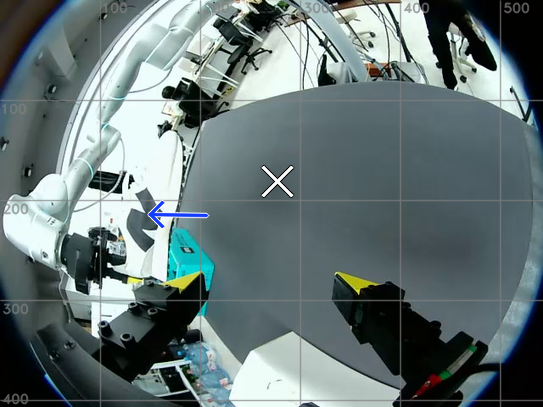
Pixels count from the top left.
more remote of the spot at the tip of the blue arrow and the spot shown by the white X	the spot shown by the white X
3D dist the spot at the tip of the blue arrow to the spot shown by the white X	344 mm
